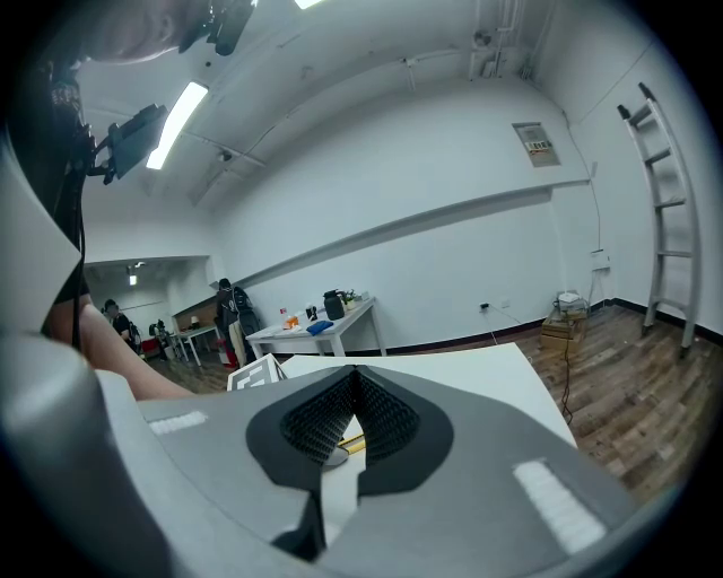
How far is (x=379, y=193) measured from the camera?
1647mm

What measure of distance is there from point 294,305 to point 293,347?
0.693 metres

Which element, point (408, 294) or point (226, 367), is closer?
point (408, 294)

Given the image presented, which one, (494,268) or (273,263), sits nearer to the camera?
(494,268)

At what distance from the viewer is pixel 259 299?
256.8cm

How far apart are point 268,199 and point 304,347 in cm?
225.5

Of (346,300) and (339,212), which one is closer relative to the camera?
(346,300)

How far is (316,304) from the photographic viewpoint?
7.182 feet

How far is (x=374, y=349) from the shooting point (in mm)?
2001

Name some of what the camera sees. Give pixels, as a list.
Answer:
- knife [353,444]

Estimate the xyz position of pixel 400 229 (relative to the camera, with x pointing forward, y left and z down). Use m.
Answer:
(1.704, -0.400, -0.607)

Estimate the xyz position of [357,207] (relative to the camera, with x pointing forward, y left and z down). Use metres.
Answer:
(1.752, 0.050, -0.879)

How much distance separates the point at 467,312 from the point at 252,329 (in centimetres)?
303.0

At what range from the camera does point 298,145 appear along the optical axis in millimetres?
1867

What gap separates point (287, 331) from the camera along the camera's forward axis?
1.262 metres

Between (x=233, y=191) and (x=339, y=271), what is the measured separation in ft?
8.646

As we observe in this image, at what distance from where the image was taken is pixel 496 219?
4.452ft

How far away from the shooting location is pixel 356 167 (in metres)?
1.671
